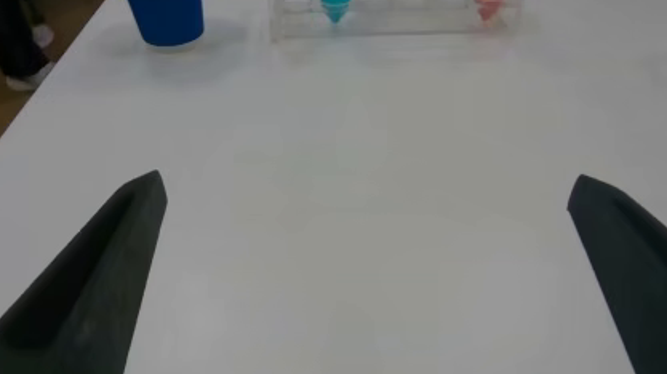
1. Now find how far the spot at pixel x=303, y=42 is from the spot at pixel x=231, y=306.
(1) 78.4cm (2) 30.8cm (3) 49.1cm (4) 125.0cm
(2) 30.8cm
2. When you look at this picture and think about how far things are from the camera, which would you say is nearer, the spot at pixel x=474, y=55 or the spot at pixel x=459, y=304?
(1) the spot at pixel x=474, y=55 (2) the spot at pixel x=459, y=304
(2) the spot at pixel x=459, y=304
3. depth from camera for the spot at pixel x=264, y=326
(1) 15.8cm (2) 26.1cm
(2) 26.1cm
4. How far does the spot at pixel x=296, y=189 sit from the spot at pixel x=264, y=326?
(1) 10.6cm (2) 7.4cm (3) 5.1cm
(1) 10.6cm
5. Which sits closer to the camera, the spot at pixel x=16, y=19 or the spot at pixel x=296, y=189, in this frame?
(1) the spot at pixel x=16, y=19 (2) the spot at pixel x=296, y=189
(2) the spot at pixel x=296, y=189
